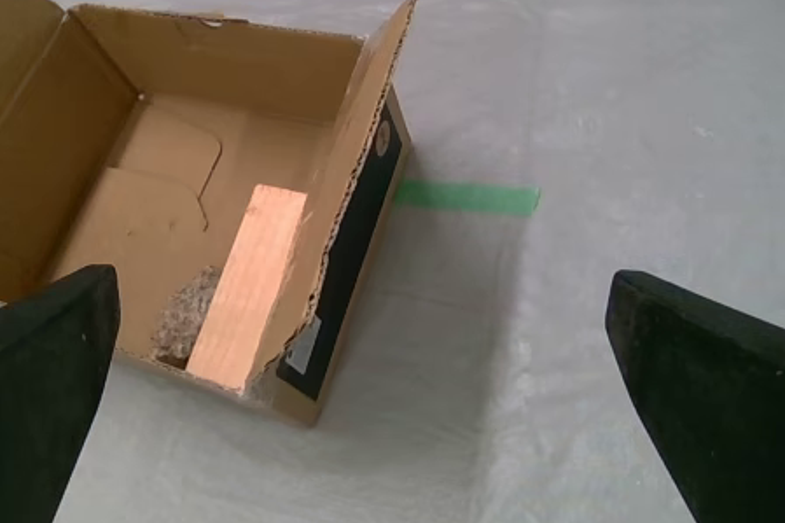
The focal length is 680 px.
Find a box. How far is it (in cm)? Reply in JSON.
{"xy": [23, 142], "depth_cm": 45.6}
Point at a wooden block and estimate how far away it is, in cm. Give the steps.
Location: (221, 361)
Edges: (214, 381), (281, 190)
Apparent span = √((281 - 214)² + (381 - 190)²) = 202 px
Physical span ≈ 11.8 cm
Distance = focal length × physical span / apparent span = 680 × 11.8 / 202 = 39.7 cm
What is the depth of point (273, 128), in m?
0.495
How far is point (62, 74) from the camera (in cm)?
47.5
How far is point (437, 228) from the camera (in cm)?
42.9
